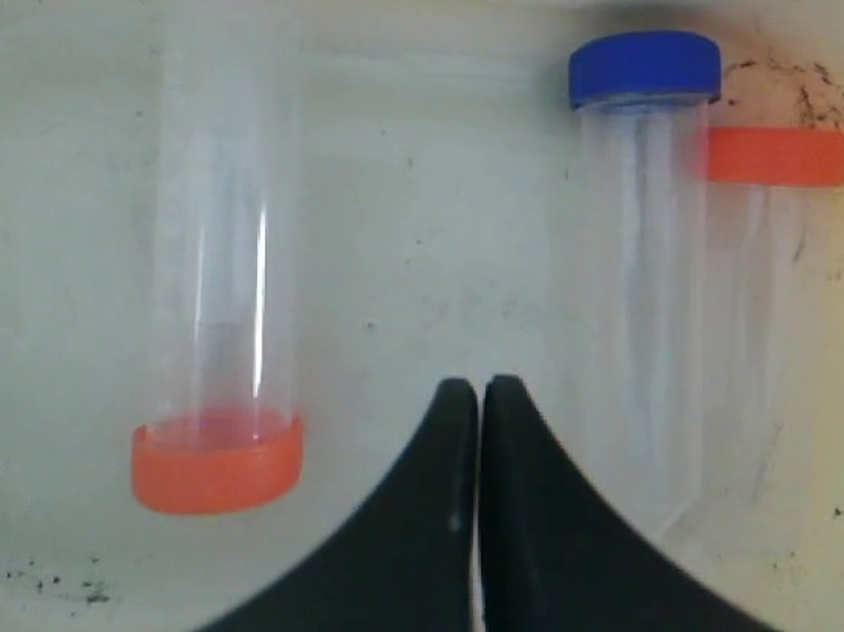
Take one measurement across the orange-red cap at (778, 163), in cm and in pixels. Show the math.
Actual size ~ 1.3 cm
Edges: (778, 184), (779, 129)
Apparent size = sqrt((779 - 778)**2 + (184 - 129)**2) = 55 px
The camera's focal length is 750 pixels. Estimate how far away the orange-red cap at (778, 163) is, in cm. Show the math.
Distance from the camera = focal length * actual size / apparent size = 750 * 1.3 / 55 = 17.7 cm
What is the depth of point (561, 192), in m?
0.19
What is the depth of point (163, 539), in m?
0.18
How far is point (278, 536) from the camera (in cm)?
18.4
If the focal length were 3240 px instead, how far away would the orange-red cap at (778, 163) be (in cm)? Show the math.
Distance from the camera = focal length * actual size / apparent size = 3240 * 1.3 / 55 = 76.6 cm
